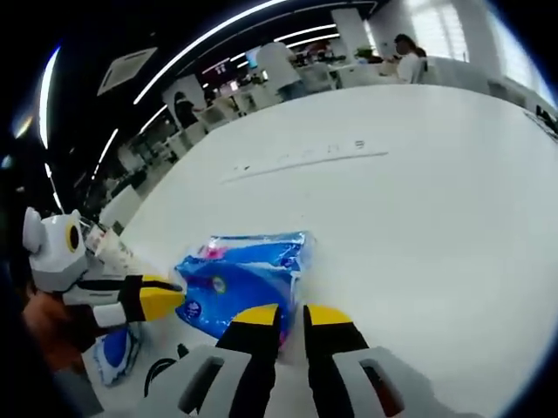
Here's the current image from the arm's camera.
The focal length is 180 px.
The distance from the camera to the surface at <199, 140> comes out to 279.5 centimeters.
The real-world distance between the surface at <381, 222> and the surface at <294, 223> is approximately 8.8 centimeters.
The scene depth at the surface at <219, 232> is 23.0 centimeters.
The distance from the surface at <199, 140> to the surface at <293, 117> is 298.6 centimeters.
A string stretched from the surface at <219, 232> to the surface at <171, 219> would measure 16.7 centimeters.
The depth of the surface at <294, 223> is 19.3 centimeters.
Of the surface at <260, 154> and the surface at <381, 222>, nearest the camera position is the surface at <381, 222>.
